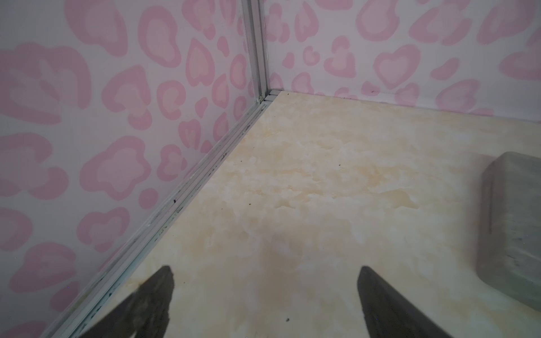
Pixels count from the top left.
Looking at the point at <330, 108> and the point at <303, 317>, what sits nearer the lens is the point at <303, 317>.
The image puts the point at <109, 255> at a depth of 286 millimeters.
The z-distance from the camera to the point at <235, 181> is 299 millimeters.
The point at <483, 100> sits 339 millimeters from the camera.
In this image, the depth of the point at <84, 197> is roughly 242 millimeters.
